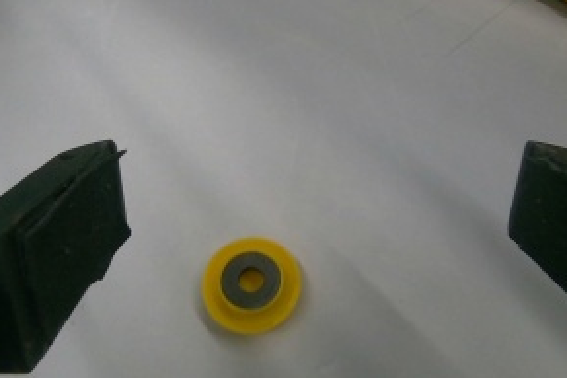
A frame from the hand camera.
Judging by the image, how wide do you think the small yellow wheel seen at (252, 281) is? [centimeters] 3.0 centimeters
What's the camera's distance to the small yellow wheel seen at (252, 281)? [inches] 5.1 inches
